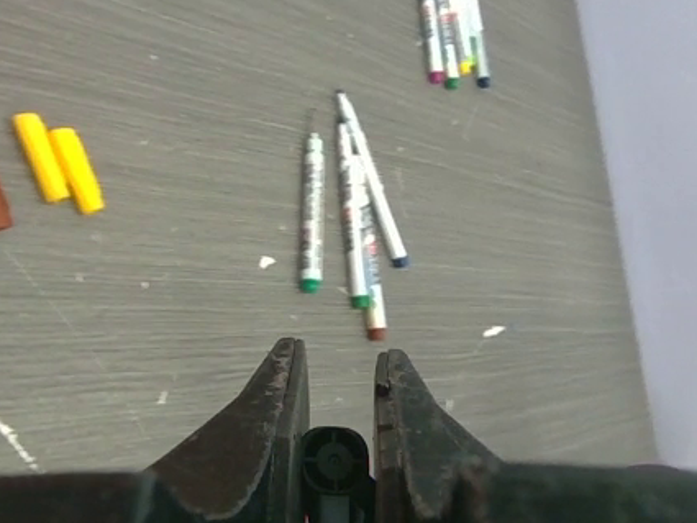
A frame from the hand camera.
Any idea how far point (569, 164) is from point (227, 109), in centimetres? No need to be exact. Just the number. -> 44
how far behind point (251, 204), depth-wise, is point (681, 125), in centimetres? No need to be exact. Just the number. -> 35
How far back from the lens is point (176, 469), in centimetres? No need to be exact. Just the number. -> 8
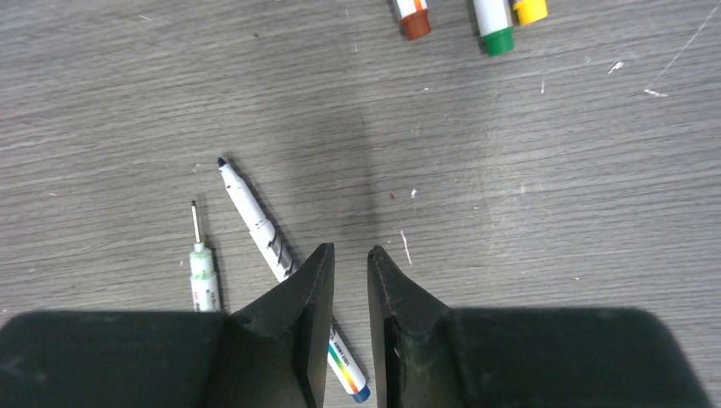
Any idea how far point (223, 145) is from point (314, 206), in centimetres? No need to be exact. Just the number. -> 5
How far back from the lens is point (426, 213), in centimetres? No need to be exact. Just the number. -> 16
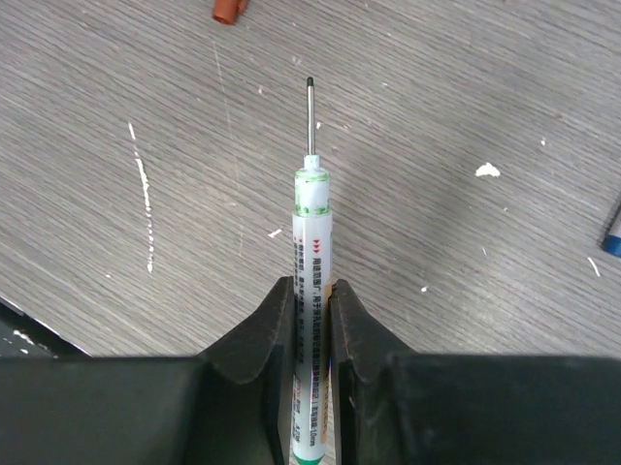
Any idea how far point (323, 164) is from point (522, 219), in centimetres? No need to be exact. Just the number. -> 10
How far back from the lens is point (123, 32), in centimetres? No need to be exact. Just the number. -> 22
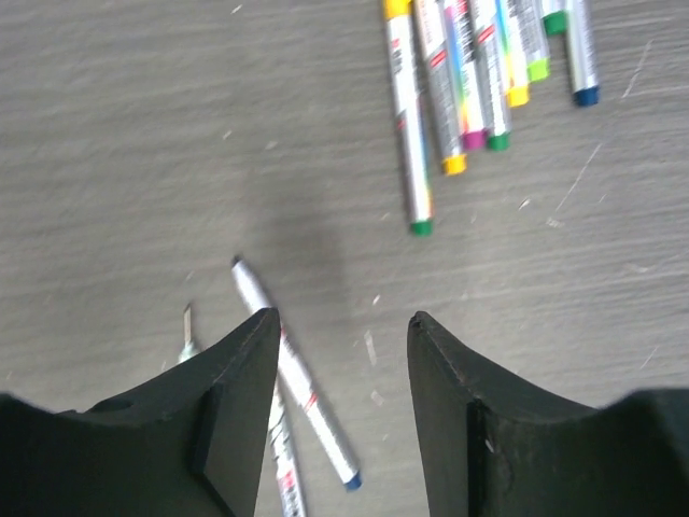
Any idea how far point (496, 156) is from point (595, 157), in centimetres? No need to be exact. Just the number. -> 5
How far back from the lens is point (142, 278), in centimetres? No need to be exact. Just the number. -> 23
